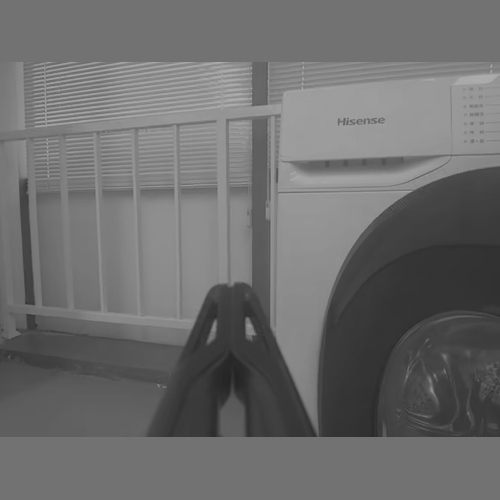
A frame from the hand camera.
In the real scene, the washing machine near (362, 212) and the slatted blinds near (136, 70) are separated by 1.32m, point to point.
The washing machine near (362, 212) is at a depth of 0.44m.
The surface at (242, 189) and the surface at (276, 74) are 0.45m apart.
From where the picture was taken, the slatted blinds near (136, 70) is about 1.42m away.
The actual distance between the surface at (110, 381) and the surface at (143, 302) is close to 0.32m.
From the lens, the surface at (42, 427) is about 1.12m away.
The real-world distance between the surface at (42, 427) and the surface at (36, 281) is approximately 0.60m.
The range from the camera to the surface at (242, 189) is 1.24m.
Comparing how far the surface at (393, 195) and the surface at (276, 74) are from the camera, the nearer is the surface at (393, 195).
